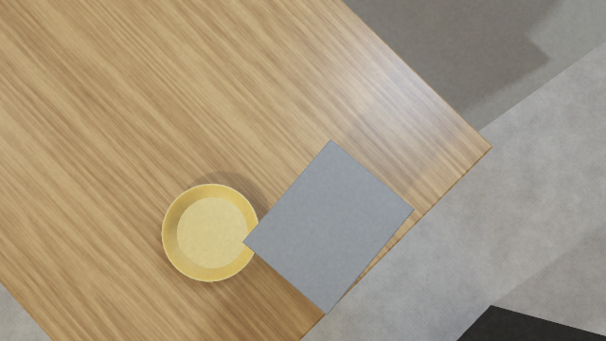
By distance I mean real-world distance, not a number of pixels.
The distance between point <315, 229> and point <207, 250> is 0.249m.
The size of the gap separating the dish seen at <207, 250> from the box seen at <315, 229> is 0.005m.
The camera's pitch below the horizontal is 82°.
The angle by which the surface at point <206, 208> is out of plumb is 90°.
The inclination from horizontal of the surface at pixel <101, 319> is 0°.
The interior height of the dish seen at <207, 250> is 0.014m.
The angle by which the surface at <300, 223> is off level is 0°.
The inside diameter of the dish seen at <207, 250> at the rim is 0.103m.
